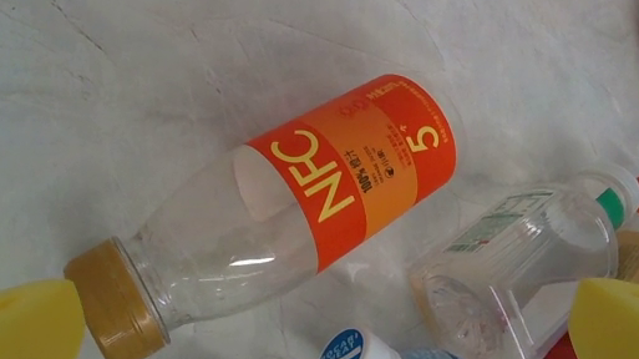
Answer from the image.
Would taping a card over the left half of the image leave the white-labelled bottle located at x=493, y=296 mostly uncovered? yes
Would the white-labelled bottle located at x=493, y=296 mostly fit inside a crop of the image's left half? no
